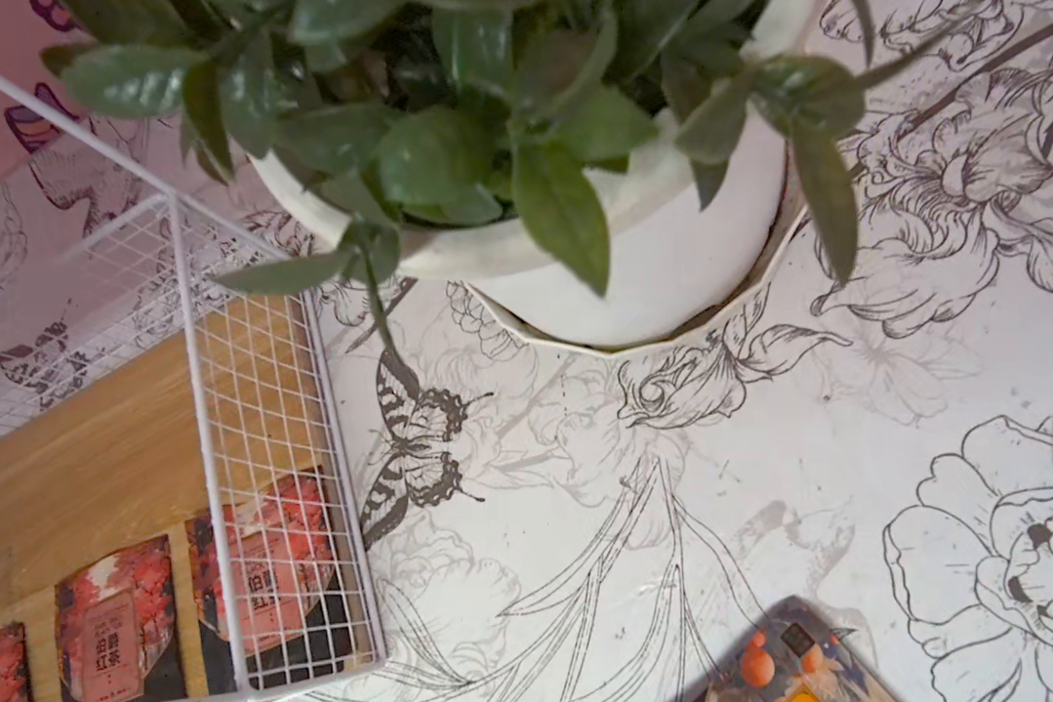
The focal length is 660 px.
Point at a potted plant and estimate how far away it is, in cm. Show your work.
Location: (514, 61)
Endpoints: (78, 102), (863, 102)
Span in pixels = 863 - 78 = 785 px
Actual span ≈ 13.7 cm
Depth = focal length · actual span / span in pixels = 660 · 13.7 / 785 = 11.5 cm
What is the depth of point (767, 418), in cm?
25.8
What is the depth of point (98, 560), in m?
0.35
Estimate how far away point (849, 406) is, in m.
0.25
